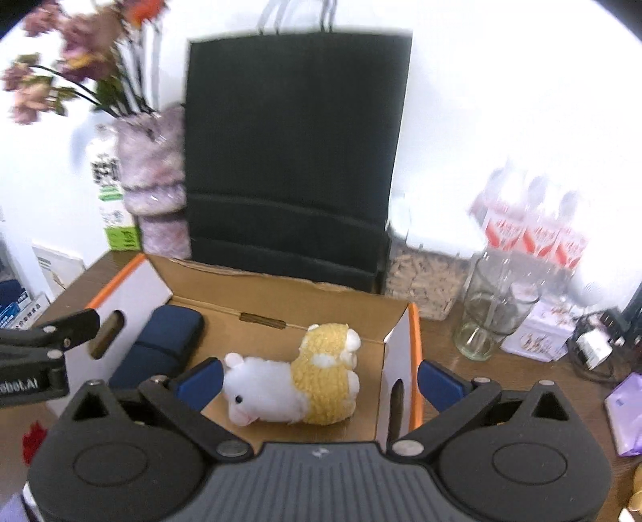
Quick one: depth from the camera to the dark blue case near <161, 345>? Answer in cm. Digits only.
27.0
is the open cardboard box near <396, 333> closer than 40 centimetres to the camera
Yes.
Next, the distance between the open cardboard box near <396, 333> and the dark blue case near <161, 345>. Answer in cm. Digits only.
24.7
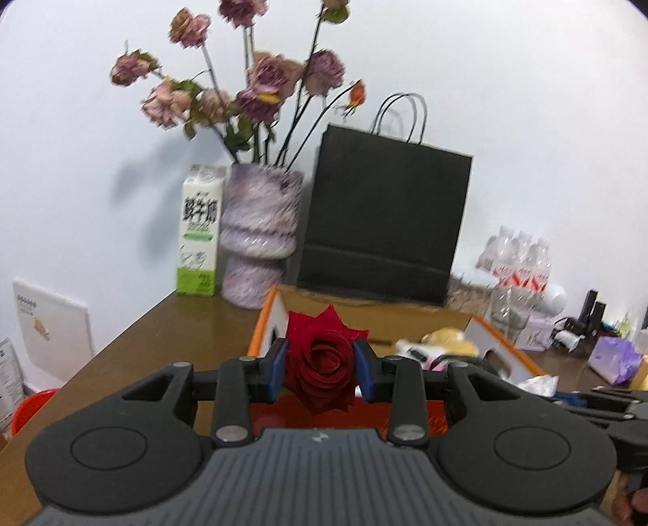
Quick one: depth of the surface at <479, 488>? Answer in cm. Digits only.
3.8
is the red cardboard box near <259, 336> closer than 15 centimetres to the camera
No.
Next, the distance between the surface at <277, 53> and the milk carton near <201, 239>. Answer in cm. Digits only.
40.0
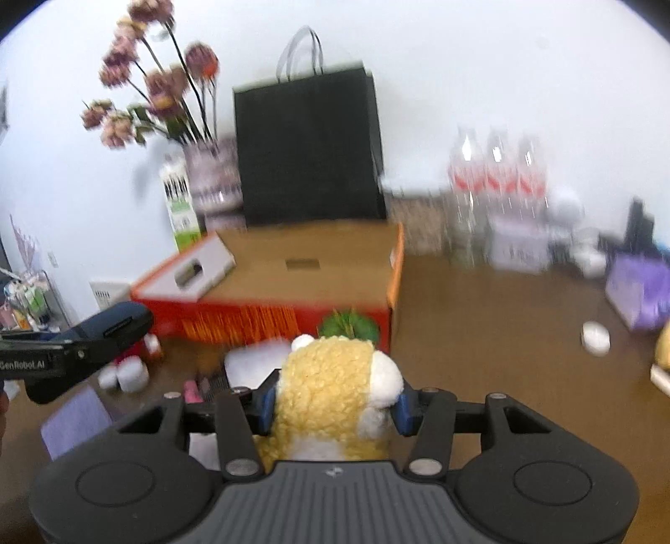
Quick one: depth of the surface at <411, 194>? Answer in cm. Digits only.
46.4
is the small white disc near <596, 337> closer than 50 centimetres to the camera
Yes.
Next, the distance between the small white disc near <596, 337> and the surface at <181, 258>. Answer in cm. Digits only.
57.9
